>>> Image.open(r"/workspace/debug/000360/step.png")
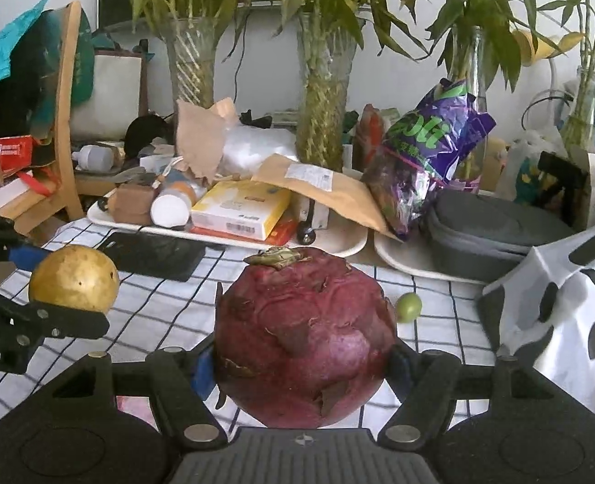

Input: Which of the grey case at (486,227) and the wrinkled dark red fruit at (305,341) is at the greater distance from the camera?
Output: The grey case.
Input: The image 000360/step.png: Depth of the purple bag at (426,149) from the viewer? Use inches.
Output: 15 in.
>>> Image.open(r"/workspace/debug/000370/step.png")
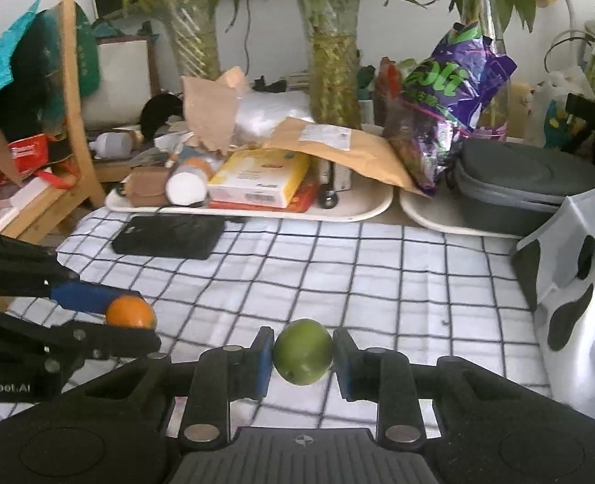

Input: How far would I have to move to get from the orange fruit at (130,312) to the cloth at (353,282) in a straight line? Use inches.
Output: 8 in.
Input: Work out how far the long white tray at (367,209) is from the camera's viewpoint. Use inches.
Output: 15 in.
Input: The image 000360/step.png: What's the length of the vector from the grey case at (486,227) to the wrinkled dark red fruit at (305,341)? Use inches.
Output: 13 in.
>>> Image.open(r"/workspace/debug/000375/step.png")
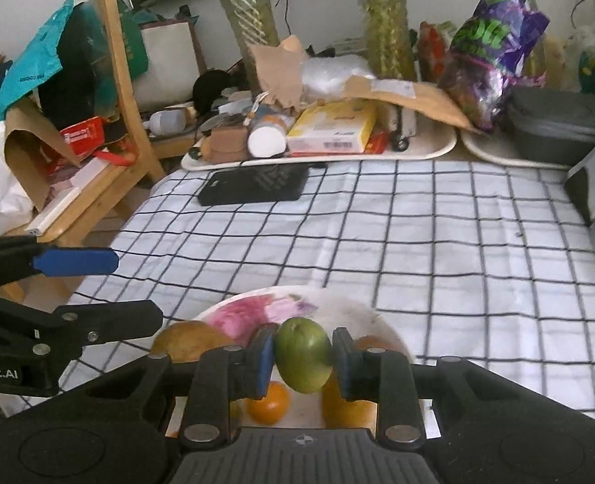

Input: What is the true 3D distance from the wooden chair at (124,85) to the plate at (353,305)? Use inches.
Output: 34 in.
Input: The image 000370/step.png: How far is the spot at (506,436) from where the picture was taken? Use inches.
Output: 2 in.
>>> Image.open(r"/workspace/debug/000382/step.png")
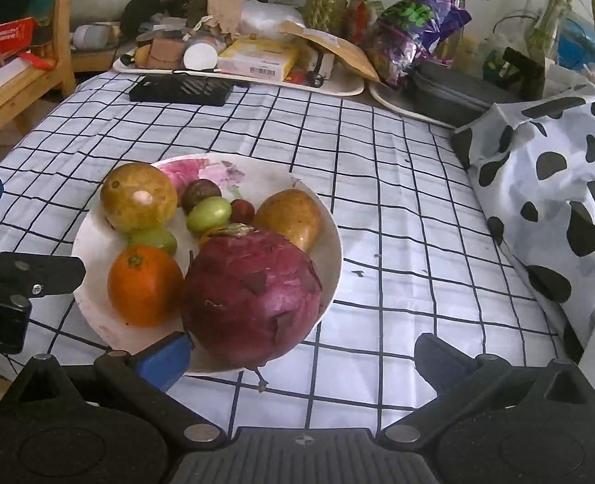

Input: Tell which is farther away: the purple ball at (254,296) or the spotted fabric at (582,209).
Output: The spotted fabric.
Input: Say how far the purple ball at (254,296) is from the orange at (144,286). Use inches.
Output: 3 in.
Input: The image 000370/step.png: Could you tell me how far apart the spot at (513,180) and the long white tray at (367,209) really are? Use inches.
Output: 7 in.
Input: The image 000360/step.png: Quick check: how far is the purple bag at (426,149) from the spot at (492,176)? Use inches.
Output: 12 in.
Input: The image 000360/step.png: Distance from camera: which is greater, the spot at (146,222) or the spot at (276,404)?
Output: The spot at (146,222).
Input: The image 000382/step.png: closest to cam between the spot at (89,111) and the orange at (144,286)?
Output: The orange at (144,286).
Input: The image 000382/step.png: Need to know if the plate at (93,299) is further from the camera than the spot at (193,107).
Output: No.
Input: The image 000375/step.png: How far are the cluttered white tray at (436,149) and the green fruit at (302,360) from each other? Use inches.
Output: 15 in.
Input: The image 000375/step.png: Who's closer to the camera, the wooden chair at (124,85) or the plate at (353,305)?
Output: The plate.
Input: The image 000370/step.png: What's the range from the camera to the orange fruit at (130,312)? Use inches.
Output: 7 in.
